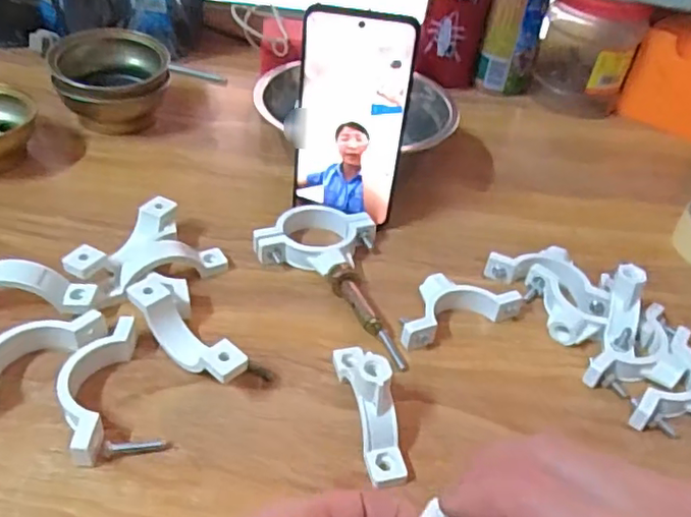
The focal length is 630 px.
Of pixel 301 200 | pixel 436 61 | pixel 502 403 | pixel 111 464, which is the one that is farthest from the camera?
pixel 436 61

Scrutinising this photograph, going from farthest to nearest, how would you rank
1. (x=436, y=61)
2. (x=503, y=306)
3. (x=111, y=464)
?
(x=436, y=61) → (x=503, y=306) → (x=111, y=464)

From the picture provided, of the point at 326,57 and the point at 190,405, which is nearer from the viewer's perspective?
the point at 190,405

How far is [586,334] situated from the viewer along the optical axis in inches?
16.08

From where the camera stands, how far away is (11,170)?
515 millimetres

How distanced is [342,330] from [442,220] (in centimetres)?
15.7

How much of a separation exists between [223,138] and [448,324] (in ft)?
0.97

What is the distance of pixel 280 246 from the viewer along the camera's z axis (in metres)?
0.44

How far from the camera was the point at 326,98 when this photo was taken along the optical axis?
1.427ft

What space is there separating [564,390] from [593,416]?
2.3 cm

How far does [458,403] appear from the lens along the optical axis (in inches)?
14.42

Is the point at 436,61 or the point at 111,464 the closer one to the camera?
the point at 111,464

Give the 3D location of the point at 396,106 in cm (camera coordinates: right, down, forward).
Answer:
(3.6, -10.5, 43.3)

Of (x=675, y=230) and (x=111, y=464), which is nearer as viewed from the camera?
(x=111, y=464)

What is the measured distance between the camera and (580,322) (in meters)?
0.41

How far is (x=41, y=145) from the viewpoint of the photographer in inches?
21.10

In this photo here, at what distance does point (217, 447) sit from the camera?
329mm

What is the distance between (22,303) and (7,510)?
149 millimetres

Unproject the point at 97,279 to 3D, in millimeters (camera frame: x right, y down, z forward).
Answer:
(-160, 14, 408)

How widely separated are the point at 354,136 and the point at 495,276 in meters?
0.14

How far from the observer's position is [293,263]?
17.47 inches

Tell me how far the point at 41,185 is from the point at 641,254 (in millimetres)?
479

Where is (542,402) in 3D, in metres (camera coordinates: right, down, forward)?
(0.118, 0.086, 0.373)
